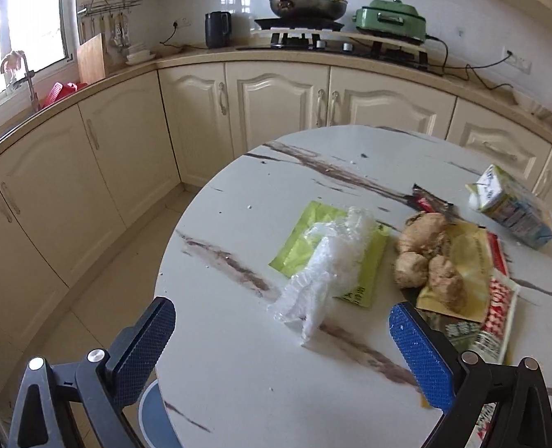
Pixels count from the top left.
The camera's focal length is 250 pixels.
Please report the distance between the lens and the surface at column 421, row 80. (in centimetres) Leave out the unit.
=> 63.1
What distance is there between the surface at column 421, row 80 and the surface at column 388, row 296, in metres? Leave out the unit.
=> 0.750
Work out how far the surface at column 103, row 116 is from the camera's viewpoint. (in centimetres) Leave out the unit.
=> 87.5
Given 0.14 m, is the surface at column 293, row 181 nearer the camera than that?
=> nope
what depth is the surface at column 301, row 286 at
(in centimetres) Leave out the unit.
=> 18.0
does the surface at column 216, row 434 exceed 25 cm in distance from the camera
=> nope
